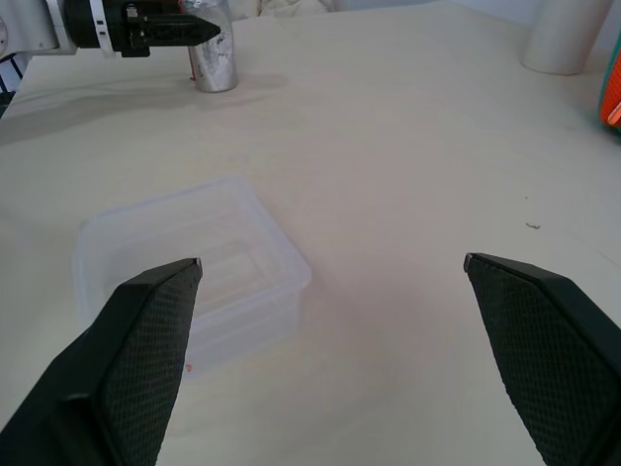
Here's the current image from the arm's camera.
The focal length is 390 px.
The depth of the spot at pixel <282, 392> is 0.187 metres.
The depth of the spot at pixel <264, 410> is 0.180 metres.
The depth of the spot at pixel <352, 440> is 0.168 metres.
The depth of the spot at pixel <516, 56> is 0.569 metres.
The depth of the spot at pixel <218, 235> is 0.267 metres.
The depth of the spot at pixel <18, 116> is 0.408 metres.
